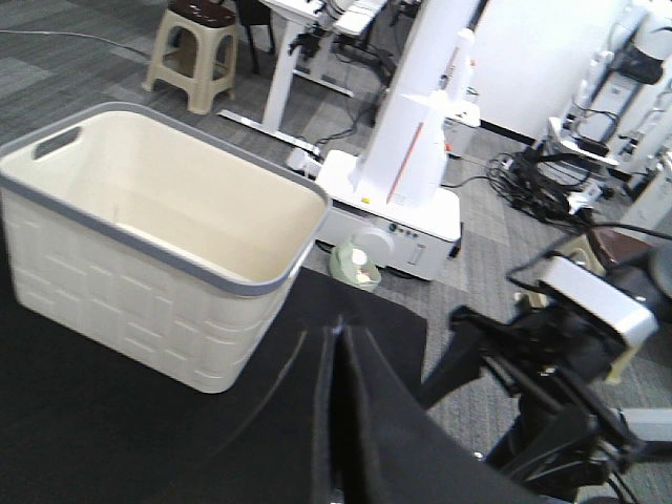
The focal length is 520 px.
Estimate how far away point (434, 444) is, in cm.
7.3
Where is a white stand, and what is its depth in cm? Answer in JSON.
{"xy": [404, 180], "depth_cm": 200.6}
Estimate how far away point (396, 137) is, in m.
1.912
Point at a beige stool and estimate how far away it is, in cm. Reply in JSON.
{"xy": [201, 41], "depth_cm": 266.9}
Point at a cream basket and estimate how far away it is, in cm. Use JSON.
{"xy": [158, 305], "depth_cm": 58.8}
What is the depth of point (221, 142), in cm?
74.1
